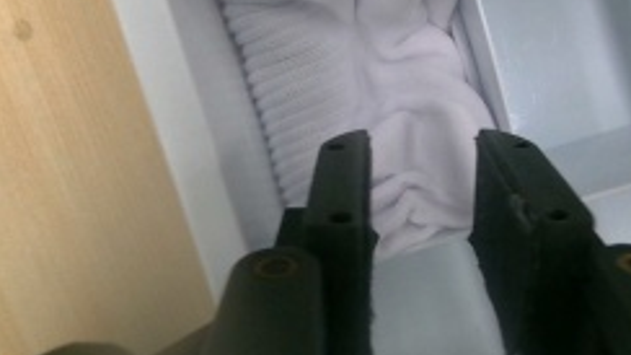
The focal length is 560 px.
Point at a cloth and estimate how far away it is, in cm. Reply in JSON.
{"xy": [371, 55], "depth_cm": 14.5}
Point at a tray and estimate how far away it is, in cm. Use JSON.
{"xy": [148, 29], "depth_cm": 9.7}
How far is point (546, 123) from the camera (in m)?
0.184
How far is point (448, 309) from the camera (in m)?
0.195
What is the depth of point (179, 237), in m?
0.186
